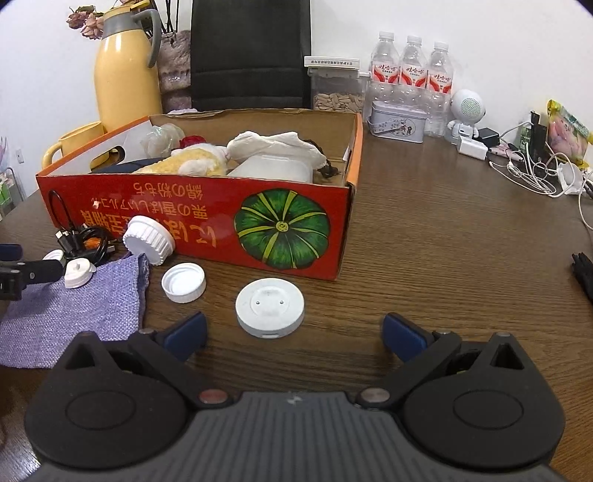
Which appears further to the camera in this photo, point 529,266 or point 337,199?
point 529,266

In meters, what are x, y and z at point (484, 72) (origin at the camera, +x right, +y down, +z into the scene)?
(0.440, -0.408, 0.431)

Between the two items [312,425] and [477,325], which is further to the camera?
[477,325]

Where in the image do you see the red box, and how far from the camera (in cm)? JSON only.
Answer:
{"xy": [222, 219], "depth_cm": 16.8}

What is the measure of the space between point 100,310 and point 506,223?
1.309ft

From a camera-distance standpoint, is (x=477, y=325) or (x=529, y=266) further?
(x=529, y=266)

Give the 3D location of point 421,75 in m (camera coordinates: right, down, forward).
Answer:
(0.261, -0.361, 0.452)

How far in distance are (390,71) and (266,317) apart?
1.818 feet

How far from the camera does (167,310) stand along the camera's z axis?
162 millimetres

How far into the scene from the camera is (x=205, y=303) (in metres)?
0.168

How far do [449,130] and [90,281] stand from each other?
0.683m

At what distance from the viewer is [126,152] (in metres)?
0.328

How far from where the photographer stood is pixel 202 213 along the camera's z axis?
16.9cm

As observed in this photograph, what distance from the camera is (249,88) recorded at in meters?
0.494

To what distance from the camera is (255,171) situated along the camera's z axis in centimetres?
22.7

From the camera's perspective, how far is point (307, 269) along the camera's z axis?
18.0 cm

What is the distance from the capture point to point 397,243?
22.1cm

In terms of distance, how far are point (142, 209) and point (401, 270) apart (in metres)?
0.196
